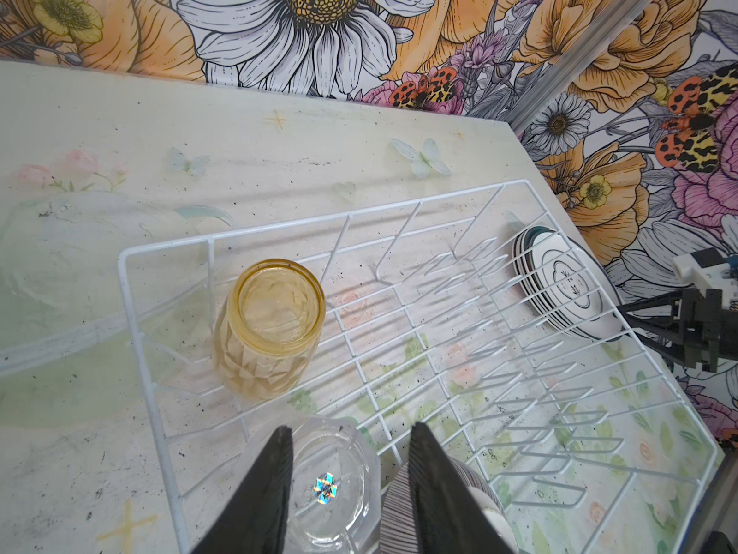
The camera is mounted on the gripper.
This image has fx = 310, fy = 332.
Query: Range to the amber tumbler at (273, 326), in mm?
Result: I'd estimate 192 mm.
Query: Range to the surface at (688, 258), in mm?
Result: I'd estimate 461 mm.
Query: Range to the surface at (487, 288), in mm?
Result: I'd estimate 469 mm.
Query: Range to the surface at (719, 317), in mm?
Result: I'd estimate 387 mm.
Query: Range to the surface at (3, 530), in mm?
Result: I'd estimate 182 mm.
Query: Range to the surface at (630, 63), in mm?
Result: I'd estimate 610 mm.
Query: If I drew a straight line from the amber tumbler at (273, 326) to the surface at (719, 317), how long would it be, in mm?
Result: I get 506 mm.
